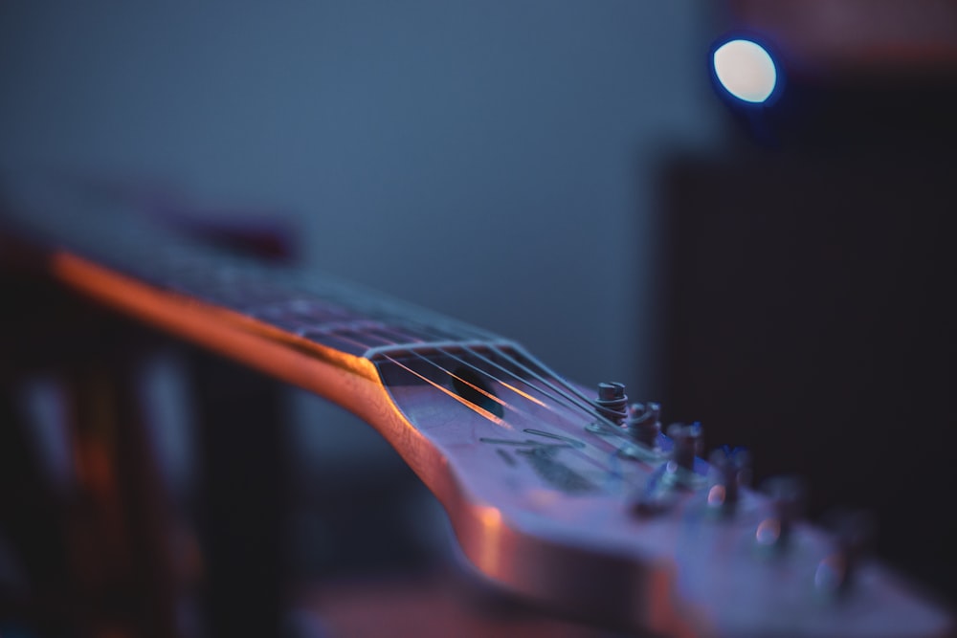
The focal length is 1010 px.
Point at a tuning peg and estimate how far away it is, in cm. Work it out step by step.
Position in the image: (844, 550)
Edge pixels: (829, 592), (859, 511)
Size in the image = sqrt((859 - 829)^2 + (592 - 511)^2) = 86 px
Real size ≈ 1.7 cm
Depth = focal length * real size / size in the image = 1010 * 1.7 / 86 = 20.0 cm
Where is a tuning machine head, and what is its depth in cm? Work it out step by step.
Position in the image: (781, 511)
Edge pixels: (770, 548), (791, 476)
Size in the image = sqrt((791 - 770)^2 + (548 - 476)^2) = 75 px
Real size ≈ 1.6 cm
Depth = focal length * real size / size in the image = 1010 * 1.6 / 75 = 21.5 cm
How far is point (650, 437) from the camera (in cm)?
25.3
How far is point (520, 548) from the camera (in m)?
0.210
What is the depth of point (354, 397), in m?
0.290
